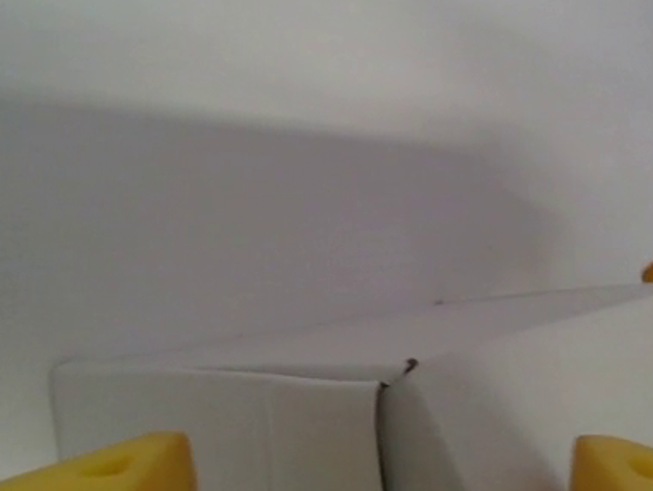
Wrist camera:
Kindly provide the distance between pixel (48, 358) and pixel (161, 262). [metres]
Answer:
Straight line: 0.037 metres.
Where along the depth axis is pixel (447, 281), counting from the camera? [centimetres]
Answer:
Roughly 27.1 centimetres from the viewpoint.
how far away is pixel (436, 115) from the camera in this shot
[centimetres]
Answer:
Approximately 27.6 centimetres.
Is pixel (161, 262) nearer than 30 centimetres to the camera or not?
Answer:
yes
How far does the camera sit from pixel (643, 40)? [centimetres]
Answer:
Estimated at 46.8 centimetres.
